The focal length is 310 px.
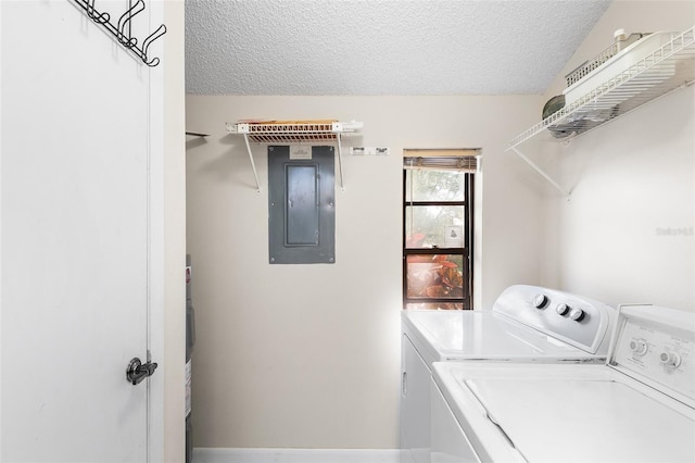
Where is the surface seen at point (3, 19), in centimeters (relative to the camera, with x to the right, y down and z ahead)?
(-68, -42, 63)

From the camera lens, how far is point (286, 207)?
205 cm

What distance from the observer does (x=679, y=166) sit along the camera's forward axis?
1176 millimetres

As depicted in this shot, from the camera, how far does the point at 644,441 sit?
74 cm

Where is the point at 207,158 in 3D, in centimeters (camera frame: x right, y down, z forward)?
(-91, -48, 206)

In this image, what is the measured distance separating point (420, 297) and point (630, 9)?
6.06 ft

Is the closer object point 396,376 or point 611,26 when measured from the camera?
point 611,26

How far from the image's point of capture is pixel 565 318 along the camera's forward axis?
1374 mm

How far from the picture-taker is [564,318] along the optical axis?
1379 millimetres

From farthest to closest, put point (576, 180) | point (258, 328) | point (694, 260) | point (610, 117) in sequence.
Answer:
1. point (258, 328)
2. point (576, 180)
3. point (610, 117)
4. point (694, 260)

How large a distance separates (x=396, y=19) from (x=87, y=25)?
1.32 m

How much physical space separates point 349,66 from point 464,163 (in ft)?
3.24

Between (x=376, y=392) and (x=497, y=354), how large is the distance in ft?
3.55

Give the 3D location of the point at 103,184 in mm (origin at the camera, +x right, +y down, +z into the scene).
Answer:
(-673, -130, 869)

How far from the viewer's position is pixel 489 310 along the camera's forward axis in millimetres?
1989

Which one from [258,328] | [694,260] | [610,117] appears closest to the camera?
[694,260]

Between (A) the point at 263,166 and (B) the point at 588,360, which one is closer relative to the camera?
(B) the point at 588,360

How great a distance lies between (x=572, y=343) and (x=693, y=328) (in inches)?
18.2

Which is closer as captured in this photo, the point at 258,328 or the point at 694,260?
the point at 694,260

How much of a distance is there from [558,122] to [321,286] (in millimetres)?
1552

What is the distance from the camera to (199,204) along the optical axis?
2061 millimetres

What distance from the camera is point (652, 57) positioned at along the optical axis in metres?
1.02

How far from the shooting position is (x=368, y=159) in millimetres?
2053
